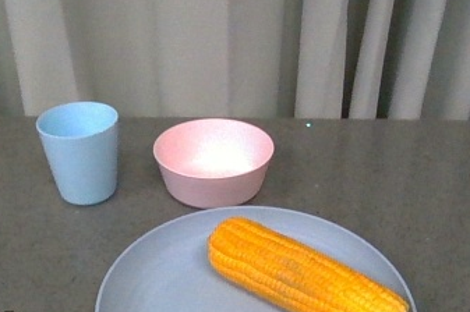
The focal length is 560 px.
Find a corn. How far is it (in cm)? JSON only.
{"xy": [279, 269], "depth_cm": 40.0}
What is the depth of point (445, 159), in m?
0.634
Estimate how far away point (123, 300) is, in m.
0.417
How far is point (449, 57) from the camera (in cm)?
67.6
